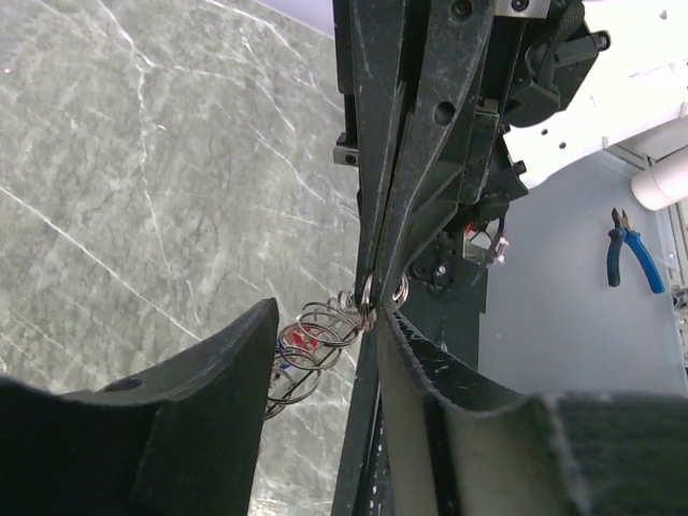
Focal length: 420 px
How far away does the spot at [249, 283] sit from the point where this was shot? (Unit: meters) 0.440 meters
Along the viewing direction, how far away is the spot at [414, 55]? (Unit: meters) 0.154 meters
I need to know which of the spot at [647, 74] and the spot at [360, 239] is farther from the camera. The spot at [647, 74]
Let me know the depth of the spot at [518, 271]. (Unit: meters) 0.583 meters
